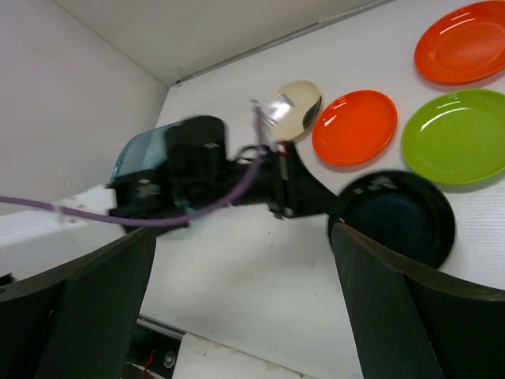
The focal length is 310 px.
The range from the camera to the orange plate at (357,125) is 548 mm.
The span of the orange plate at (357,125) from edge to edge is 149 mm.
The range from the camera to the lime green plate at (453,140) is 442 mm.
